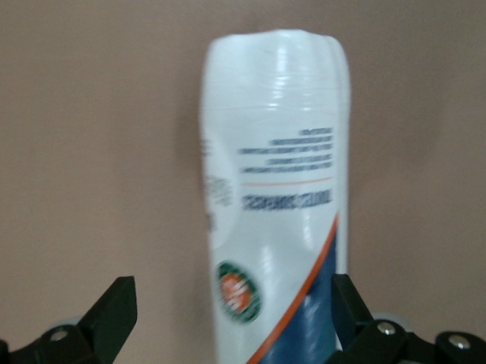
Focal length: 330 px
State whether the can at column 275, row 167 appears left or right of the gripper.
right
